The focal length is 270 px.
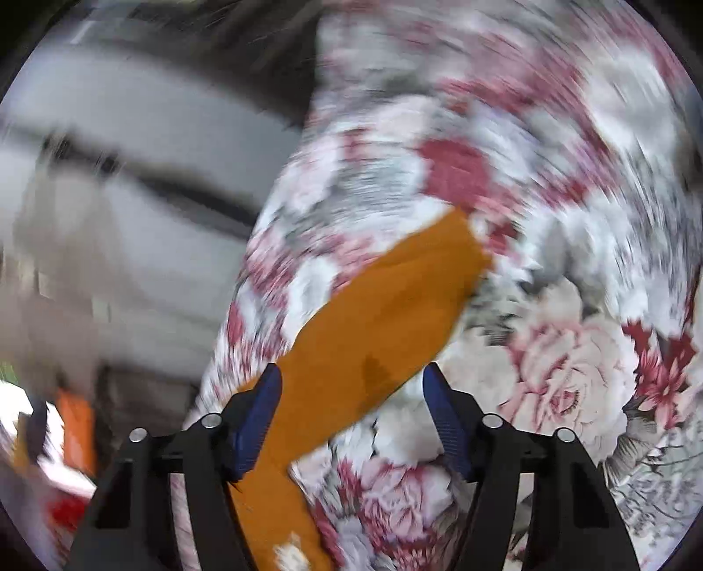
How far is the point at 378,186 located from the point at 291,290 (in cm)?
13.5

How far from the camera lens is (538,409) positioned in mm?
111

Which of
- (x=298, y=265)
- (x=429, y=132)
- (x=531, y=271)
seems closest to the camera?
(x=531, y=271)

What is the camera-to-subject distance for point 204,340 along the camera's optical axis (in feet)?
3.008

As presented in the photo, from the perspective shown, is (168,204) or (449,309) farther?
(168,204)

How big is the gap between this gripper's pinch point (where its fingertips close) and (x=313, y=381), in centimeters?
10.1

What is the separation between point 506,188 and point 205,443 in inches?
8.24

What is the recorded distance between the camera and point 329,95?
0.310 m

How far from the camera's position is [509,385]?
0.130 metres

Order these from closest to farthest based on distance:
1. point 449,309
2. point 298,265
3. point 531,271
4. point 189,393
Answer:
point 531,271 < point 449,309 < point 298,265 < point 189,393

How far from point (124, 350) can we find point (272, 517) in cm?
94.4

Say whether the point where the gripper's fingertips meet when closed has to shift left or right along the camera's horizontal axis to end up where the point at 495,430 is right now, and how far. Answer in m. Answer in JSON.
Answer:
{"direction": "right", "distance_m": 0.043}

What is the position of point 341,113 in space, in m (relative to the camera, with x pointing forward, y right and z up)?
(0.284, -0.014, 0.231)

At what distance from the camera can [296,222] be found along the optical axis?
11.15 inches

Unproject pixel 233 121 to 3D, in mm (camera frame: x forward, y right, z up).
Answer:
(583, -331, 485)

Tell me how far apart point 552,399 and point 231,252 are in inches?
34.52

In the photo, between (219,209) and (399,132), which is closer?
(399,132)

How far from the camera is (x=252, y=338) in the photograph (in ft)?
1.032

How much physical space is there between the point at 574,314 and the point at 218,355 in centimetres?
43.5

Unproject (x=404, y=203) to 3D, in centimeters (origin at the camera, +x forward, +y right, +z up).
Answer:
(20.3, 4.2, 7.4)

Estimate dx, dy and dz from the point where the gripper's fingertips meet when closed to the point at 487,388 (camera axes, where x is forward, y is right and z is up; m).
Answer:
(0.010, 0.079, -0.018)

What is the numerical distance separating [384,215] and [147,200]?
738mm

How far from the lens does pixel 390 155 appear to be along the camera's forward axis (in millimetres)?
223

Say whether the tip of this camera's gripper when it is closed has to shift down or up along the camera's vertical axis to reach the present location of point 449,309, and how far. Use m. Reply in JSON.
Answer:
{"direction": "up", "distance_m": 0.028}

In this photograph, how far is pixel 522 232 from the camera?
0.141 metres

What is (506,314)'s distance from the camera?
0.143 m

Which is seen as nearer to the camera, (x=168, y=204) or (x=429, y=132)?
(x=429, y=132)
